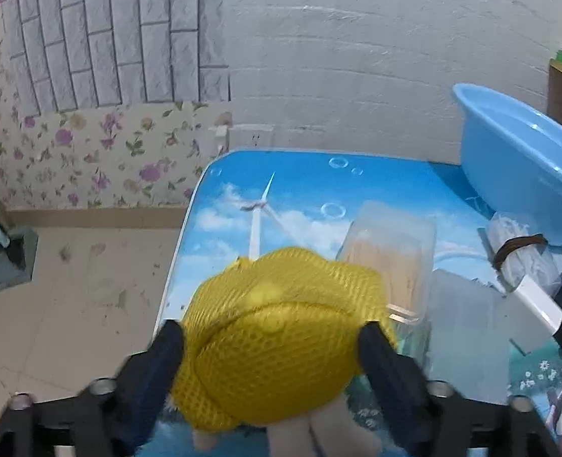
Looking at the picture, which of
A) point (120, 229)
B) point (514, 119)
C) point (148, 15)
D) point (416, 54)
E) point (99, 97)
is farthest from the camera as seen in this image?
point (120, 229)

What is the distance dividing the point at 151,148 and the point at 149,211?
23.8cm

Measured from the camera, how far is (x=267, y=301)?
0.103m

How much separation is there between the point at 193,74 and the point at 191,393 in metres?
0.713

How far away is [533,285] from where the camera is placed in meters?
0.156

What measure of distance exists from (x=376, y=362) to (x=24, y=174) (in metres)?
1.202

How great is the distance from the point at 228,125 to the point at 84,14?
0.489 meters

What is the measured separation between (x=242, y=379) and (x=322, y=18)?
692 mm

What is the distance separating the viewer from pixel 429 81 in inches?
25.35

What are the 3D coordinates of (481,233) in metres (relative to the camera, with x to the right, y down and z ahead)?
(0.190, 0.002, 0.249)

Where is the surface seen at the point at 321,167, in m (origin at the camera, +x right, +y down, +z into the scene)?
(0.041, -0.062, 0.308)

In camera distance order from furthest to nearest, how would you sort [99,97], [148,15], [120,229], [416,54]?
[120,229]
[99,97]
[416,54]
[148,15]

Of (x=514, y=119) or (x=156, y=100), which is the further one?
(x=156, y=100)

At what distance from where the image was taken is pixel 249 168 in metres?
0.303

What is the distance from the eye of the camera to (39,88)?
60.6 centimetres

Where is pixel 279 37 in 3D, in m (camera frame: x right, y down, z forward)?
(0.001, -0.423, 0.589)

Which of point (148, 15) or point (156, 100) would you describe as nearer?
point (148, 15)

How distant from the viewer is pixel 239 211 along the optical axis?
0.835ft

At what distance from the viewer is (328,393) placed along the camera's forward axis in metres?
0.104

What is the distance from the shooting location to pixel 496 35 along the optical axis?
1.710 feet

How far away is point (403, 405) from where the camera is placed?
0.065 meters

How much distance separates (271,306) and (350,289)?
3.7 cm
